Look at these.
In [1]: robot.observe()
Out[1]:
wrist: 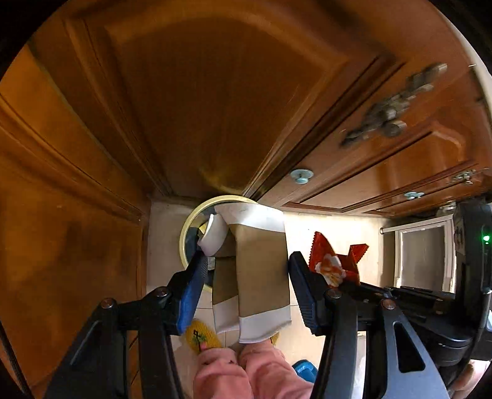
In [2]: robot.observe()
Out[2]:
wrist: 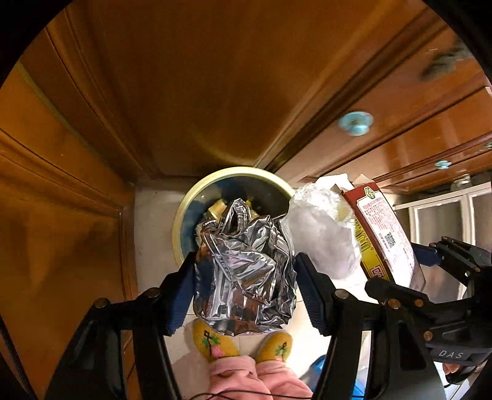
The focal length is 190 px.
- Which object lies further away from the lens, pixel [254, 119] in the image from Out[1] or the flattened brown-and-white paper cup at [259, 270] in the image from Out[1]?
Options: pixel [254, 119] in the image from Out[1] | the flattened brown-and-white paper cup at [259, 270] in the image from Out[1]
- pixel [254, 119] in the image from Out[1]
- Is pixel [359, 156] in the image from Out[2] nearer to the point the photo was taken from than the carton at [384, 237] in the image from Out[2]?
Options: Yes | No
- No
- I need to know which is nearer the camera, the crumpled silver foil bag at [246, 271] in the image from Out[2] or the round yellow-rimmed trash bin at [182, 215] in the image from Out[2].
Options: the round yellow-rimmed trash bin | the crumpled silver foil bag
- the crumpled silver foil bag
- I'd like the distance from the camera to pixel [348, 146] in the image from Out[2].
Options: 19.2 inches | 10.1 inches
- 10.1 inches
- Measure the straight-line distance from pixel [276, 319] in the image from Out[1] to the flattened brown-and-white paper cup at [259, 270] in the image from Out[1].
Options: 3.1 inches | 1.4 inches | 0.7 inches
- 1.4 inches
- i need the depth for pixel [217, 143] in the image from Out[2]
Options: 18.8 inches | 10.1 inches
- 10.1 inches
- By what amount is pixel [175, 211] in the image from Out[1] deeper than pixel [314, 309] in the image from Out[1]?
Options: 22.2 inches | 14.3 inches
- 22.2 inches
